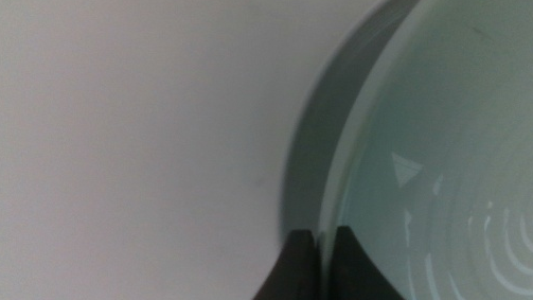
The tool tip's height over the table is 73 mm.
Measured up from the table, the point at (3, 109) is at 0 mm.
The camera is 182 mm above the table.
